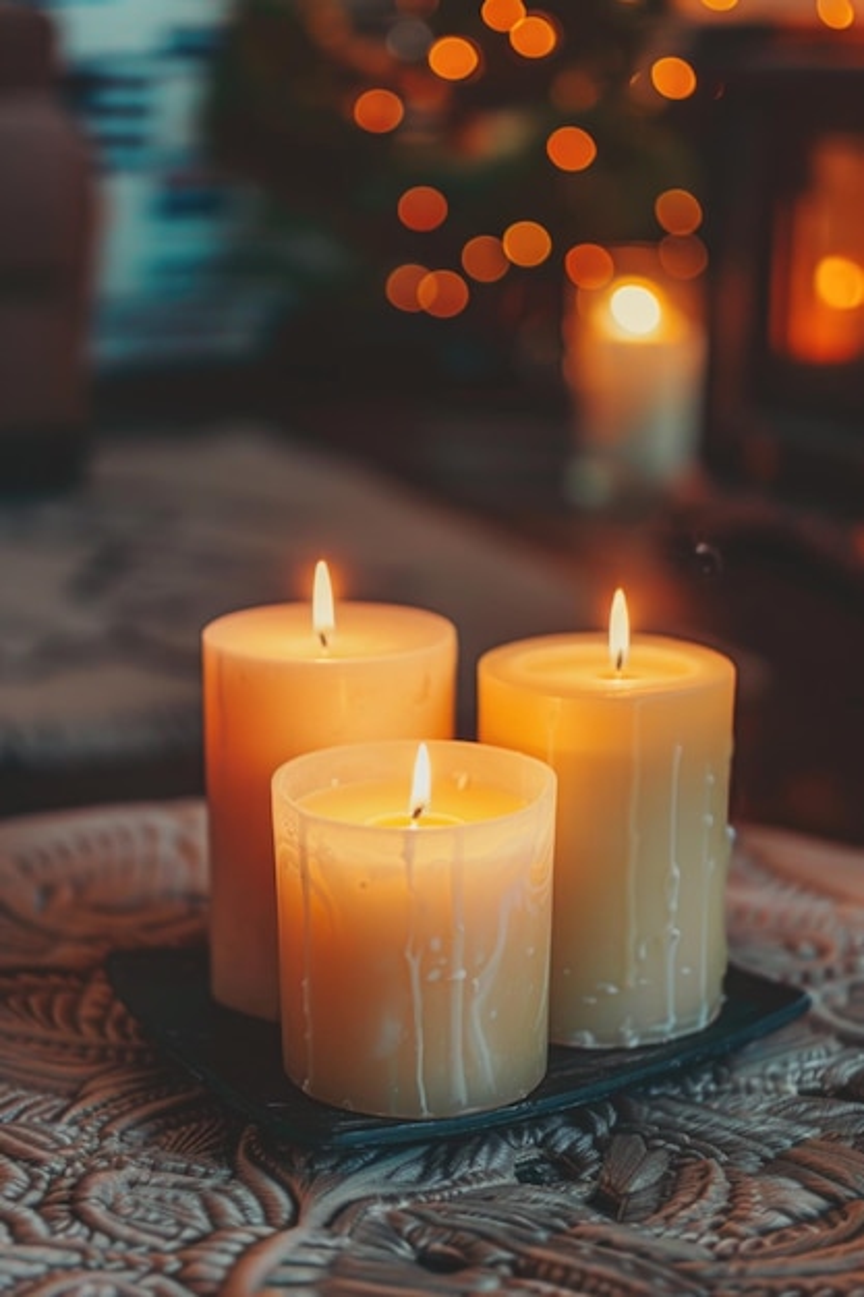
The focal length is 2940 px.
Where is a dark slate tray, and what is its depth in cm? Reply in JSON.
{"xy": [313, 1121], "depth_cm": 73.8}
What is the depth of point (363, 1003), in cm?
74.4
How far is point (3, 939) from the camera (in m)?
0.883
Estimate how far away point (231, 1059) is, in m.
0.777
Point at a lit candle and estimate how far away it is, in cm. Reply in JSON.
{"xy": [291, 717], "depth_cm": 79.8}
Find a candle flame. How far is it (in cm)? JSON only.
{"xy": [324, 603], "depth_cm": 82.2}
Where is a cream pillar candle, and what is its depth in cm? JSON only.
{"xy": [628, 821], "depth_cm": 78.6}
